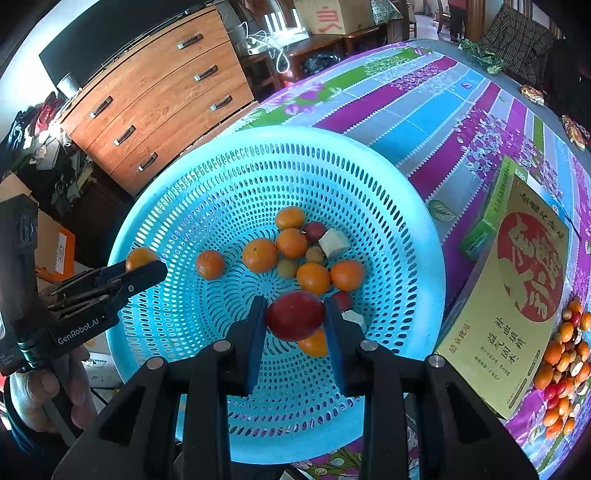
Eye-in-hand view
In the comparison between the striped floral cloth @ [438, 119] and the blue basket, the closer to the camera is the blue basket.
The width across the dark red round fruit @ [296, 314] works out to 1.2 inches.
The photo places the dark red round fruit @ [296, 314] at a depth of 4.2 inches.
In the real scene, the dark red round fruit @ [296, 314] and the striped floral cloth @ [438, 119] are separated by 19.4 inches, point to point.
